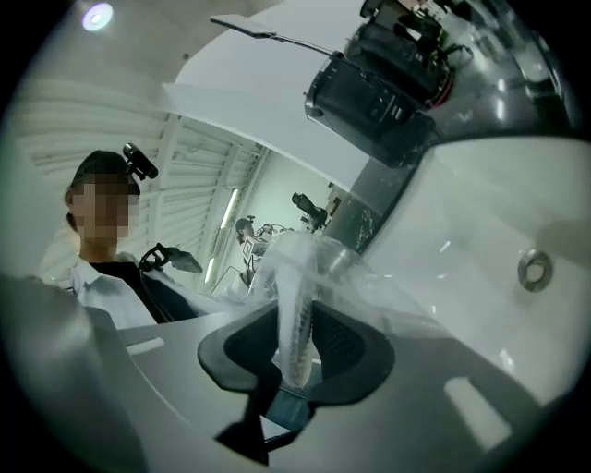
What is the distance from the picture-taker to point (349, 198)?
460 mm

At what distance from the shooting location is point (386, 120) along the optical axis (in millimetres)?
712

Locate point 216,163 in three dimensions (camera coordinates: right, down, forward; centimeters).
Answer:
(-166.7, -144.6, 246.2)

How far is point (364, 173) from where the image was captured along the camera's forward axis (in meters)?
0.431

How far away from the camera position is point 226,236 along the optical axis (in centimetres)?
441.1

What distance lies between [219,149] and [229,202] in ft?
4.452

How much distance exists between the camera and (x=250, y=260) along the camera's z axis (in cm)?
39.4

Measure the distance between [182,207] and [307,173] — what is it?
3.358m

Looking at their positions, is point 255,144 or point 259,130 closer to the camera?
point 259,130

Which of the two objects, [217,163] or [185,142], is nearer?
[185,142]

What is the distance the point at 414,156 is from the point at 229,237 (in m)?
5.046

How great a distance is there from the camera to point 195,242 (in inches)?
123.11

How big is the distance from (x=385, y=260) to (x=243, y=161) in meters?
4.013

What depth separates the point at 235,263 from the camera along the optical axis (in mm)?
4759

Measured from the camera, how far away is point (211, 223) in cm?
321.4

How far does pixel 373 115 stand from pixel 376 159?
0.718 m

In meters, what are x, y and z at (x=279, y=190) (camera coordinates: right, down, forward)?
(-0.565, -1.355, 4.225)

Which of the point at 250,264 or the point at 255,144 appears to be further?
the point at 255,144

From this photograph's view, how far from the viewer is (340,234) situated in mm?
396

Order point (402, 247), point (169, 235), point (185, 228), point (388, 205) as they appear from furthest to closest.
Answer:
point (185, 228), point (169, 235), point (388, 205), point (402, 247)

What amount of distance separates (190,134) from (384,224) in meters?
2.550

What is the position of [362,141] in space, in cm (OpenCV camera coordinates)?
(49.7, -70.6, 89.5)

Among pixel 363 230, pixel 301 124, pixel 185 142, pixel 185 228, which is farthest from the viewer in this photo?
pixel 185 228
